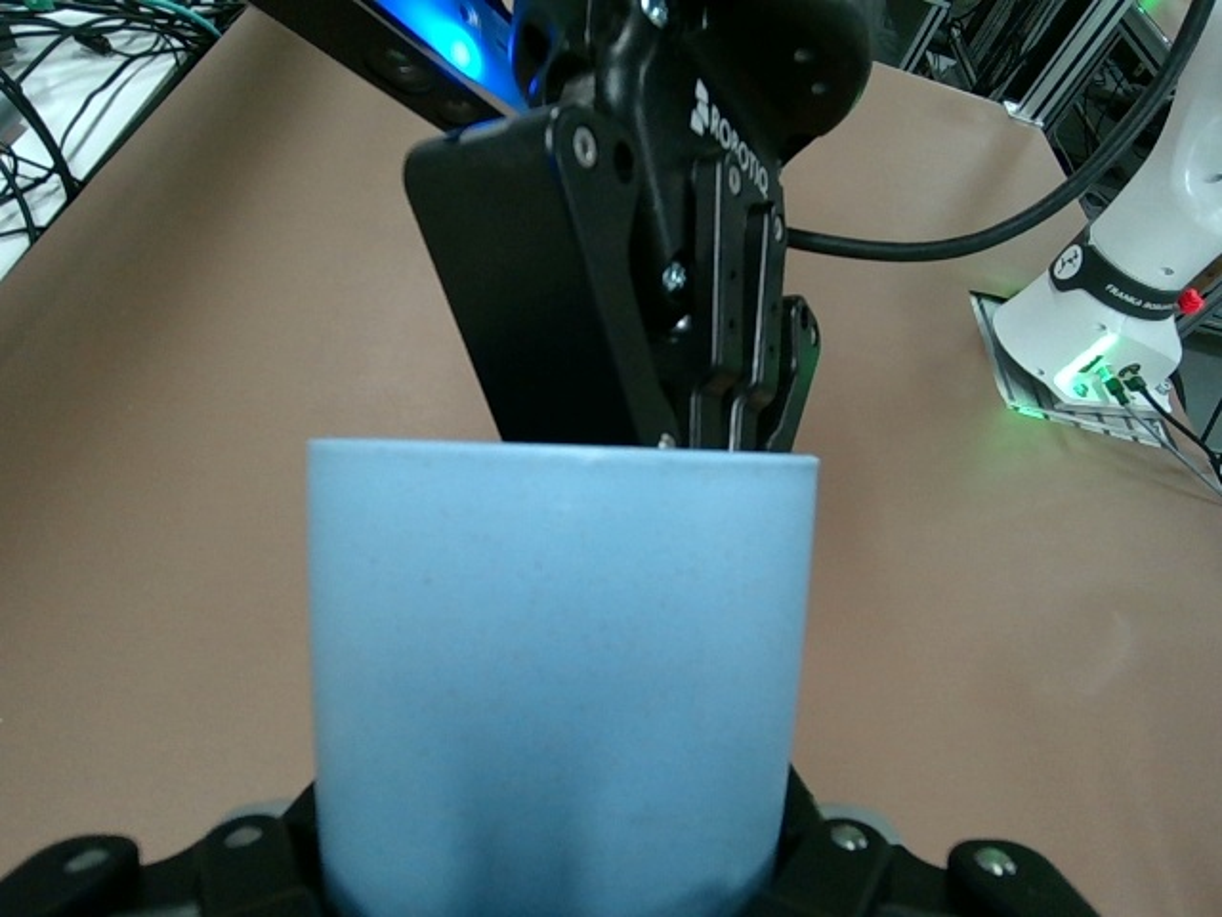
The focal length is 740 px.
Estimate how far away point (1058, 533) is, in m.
0.708
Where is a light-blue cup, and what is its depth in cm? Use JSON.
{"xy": [558, 629], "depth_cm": 8.8}
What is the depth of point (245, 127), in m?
0.743
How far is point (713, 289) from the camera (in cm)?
15.4
